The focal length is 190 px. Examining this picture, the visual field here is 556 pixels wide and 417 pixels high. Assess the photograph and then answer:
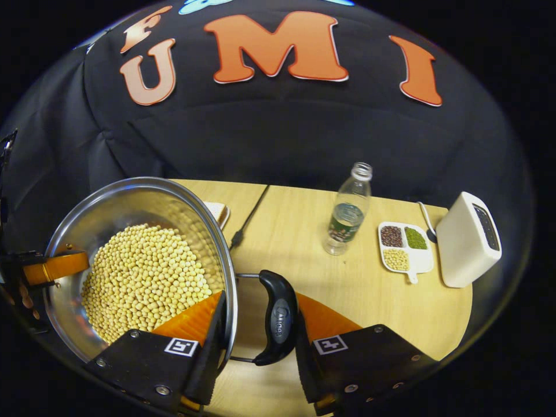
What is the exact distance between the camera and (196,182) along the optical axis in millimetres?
634

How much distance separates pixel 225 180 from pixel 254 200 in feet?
0.851

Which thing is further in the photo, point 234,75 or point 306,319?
point 234,75

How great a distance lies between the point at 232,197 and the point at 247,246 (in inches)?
8.30

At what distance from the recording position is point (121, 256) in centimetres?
17.2

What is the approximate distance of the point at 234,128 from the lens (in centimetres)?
54.3

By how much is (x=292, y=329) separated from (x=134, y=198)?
223mm

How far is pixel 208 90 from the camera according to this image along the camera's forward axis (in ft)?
1.440

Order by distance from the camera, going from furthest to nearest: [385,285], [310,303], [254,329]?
[385,285] > [254,329] > [310,303]

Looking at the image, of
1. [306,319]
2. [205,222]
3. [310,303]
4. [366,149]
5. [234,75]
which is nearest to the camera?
[306,319]

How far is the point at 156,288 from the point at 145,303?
0.028 m

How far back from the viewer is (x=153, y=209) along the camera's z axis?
189 millimetres

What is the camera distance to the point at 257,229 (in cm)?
45.6

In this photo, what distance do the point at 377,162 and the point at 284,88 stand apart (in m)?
0.379

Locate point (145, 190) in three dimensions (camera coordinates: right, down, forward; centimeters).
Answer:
(-14.5, -2.4, 16.5)

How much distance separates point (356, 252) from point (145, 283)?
0.402 meters

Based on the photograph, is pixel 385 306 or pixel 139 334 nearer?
pixel 139 334

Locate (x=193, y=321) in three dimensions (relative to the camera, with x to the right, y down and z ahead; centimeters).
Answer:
(-4.8, 7.7, 8.3)

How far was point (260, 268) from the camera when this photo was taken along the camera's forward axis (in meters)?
0.370

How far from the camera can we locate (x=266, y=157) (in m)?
0.608

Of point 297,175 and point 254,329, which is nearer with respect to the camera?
point 254,329

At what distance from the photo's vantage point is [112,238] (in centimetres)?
18.0

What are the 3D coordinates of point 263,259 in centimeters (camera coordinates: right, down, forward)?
(-2.9, 12.5, 38.9)
